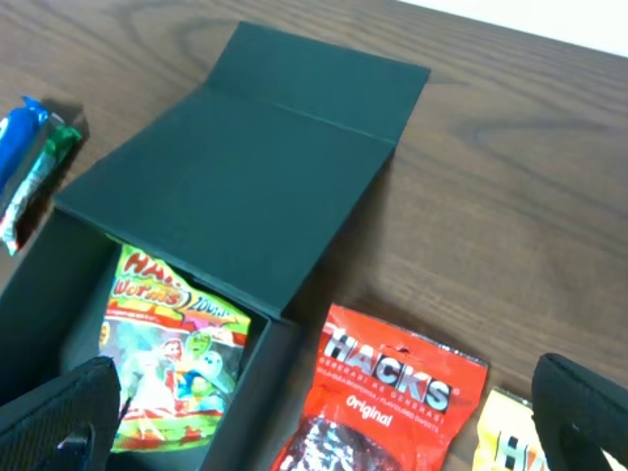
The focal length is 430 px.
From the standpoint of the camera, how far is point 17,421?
0.069m

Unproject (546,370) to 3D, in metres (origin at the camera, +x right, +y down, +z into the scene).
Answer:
(0.049, 0.029, 0.088)

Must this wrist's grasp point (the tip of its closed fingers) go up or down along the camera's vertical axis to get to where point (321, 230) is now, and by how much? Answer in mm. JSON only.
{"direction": "up", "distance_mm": 37}

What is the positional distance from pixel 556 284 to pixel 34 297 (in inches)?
15.25

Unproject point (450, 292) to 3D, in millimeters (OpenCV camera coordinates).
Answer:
(101, 42, 311)

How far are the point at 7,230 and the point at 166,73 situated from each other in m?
0.214

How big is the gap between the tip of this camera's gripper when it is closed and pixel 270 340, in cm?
17.5

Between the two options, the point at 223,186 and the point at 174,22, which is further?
the point at 174,22

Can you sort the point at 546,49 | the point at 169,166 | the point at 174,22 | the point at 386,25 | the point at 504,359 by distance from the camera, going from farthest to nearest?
1. the point at 174,22
2. the point at 386,25
3. the point at 546,49
4. the point at 169,166
5. the point at 504,359

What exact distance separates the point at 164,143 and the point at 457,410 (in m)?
0.291

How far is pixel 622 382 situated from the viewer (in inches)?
10.63

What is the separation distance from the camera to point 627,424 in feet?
0.213

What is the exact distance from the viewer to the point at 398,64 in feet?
1.231

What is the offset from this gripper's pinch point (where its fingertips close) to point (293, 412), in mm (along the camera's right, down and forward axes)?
(-16, 96, 217)

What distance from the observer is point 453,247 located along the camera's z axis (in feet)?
1.047

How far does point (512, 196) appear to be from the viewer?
0.320 m

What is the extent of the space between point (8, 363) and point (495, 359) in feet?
1.188

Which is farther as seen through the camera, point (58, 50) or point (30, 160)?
point (58, 50)

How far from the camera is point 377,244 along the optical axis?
33.4cm

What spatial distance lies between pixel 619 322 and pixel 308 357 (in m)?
0.216

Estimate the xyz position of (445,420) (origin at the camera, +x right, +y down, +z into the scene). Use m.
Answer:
(0.084, 0.118, 0.270)

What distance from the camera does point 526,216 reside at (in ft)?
1.028

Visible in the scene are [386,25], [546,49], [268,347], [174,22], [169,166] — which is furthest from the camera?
[174,22]

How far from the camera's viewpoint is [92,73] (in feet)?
1.503

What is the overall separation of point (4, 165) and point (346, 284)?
0.343 m

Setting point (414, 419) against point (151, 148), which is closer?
point (414, 419)

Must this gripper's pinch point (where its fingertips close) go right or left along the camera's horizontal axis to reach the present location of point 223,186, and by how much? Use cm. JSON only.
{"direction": "left", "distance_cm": 6.6}
